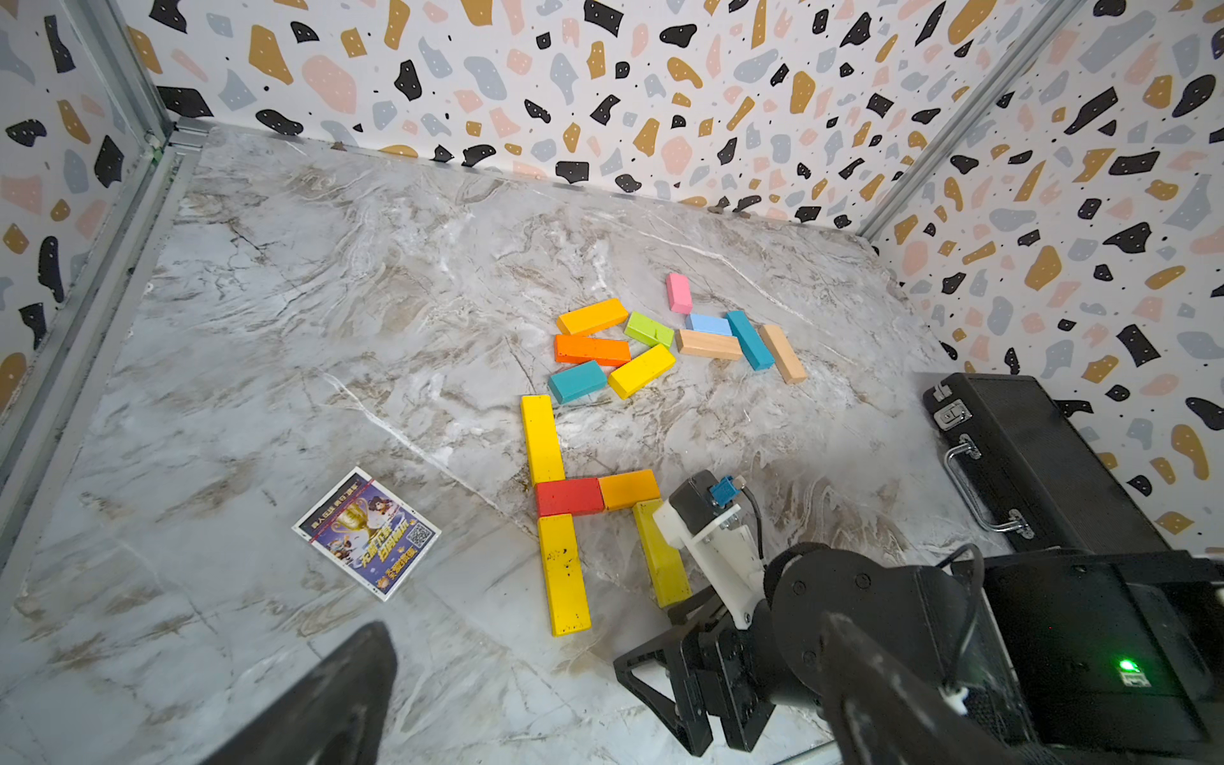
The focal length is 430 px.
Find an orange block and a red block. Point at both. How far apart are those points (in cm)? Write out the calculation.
Orange block: at (580, 349), depth ≈ 49.0 cm
Red block: at (575, 495), depth ≈ 39.8 cm
Gap in the image plane ≈ 13.7 cm
Depth gap = 49.0 - 39.8 = 9.2 cm
Total distance = √(gap in the image plane² + depth gap²) = √(13.7² + 9.2²) = 16.5 cm
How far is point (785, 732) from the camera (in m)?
0.360
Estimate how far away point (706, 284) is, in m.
0.644
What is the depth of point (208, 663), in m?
0.280
